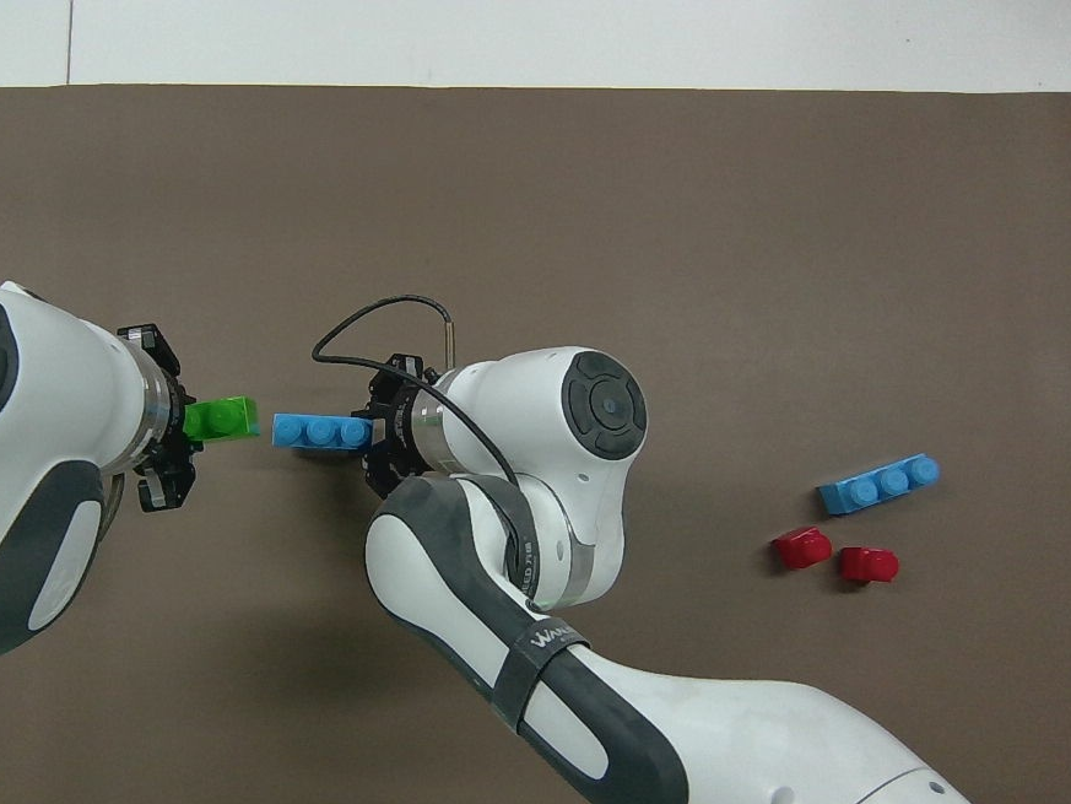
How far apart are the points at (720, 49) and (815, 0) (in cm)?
11.9
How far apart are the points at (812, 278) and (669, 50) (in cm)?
29.0
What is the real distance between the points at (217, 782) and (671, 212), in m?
0.740
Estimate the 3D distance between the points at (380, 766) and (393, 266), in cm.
50.4
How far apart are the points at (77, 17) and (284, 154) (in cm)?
27.5
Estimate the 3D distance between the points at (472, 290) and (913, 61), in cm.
54.1
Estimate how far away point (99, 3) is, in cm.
91.3
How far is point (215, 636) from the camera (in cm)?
83.9
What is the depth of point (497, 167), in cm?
88.8
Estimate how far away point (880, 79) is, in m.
0.905
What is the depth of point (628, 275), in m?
0.880
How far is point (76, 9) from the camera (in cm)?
91.5
